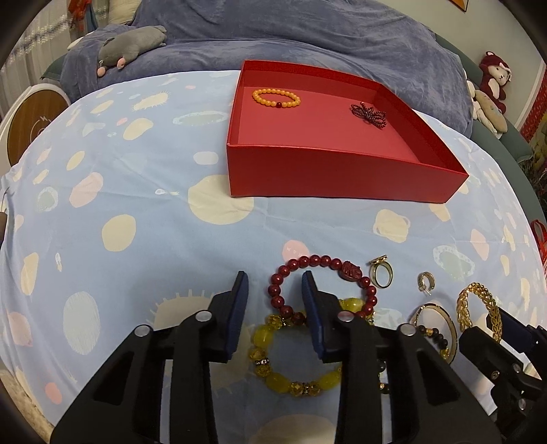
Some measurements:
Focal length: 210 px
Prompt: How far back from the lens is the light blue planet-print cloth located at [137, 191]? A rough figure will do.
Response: 15 cm from the camera.

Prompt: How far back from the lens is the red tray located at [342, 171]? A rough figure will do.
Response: 14 cm from the camera.

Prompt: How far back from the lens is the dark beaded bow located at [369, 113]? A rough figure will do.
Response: 26 cm from the camera.

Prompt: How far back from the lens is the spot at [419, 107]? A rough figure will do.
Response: 68 cm from the camera.

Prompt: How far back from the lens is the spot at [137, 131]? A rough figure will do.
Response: 20 cm from the camera.

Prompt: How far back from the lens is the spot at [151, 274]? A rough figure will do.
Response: 12 cm from the camera.

